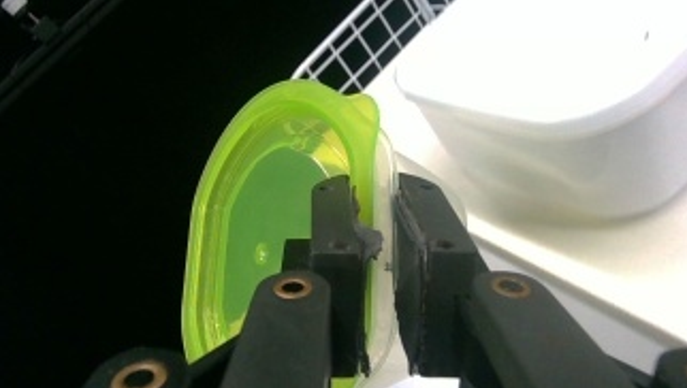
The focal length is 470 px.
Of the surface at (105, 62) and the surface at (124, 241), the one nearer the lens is the surface at (105, 62).
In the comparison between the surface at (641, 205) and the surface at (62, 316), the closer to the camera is the surface at (641, 205).
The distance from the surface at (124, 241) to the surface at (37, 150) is 29.9 cm.
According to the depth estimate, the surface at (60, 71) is 97.6 cm from the camera.
